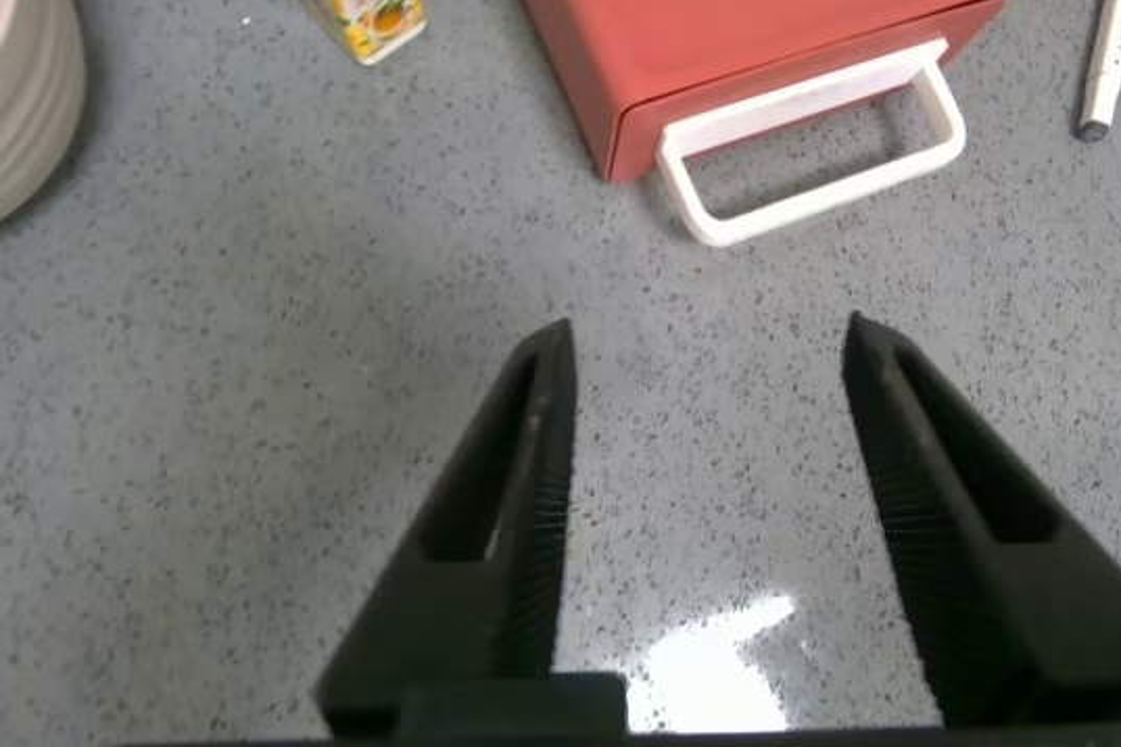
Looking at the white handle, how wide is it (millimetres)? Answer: 56
